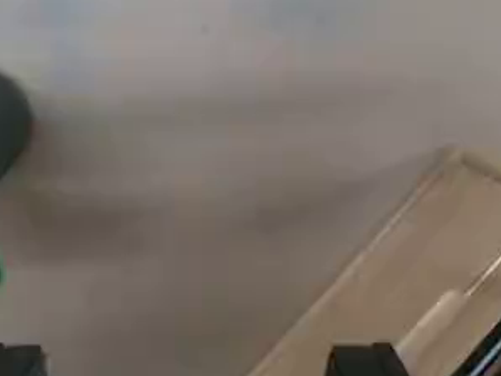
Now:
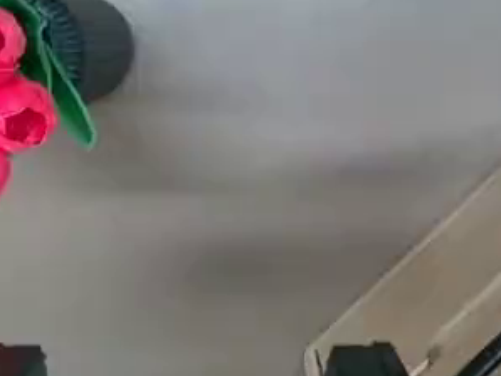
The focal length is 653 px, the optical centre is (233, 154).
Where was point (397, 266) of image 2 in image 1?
[313, 306]
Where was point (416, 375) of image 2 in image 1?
out of view
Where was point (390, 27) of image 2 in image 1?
[292, 77]
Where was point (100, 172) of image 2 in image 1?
[4, 244]
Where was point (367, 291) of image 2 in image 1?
[286, 332]
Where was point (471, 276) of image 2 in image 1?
[386, 325]
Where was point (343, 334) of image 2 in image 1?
out of view
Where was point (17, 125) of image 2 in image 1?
out of view
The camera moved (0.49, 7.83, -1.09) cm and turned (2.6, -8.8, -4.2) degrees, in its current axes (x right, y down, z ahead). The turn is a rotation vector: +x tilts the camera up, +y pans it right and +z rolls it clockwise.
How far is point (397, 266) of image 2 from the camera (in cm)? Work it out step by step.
Same point in image 1: (313, 306)
Lens distortion: small
Corrected for the turn = (313, 306) rotated by (-2.6, 8.8, 4.2) degrees = (406, 352)
Disparity in y = 352 - 266 = 86 px
Pixels from centre = 352 - 154 = 198 px
Depth = (focal length × move down - pixels from centre × move ahead) / disparity = (653 × 7.83 - 198 × (-1.09)) / 86 = (5112.99 - (-215.82)) / 86 = 5328.81 / 86 = 62.0 cm
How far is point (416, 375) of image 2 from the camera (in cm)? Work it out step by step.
Same point in image 1: out of view, so can't triangulate
Depth by eye ≈ 46.0 cm
